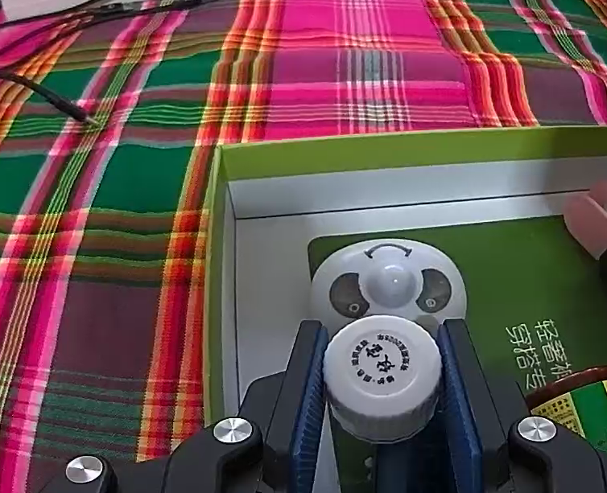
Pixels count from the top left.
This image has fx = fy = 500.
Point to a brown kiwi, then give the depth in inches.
no brown kiwi in this image
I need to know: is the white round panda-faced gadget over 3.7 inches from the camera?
yep
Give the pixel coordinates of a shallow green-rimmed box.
(460, 146)
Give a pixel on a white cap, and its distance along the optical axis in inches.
(384, 375), 4 inches
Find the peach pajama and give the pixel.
peach pajama not found
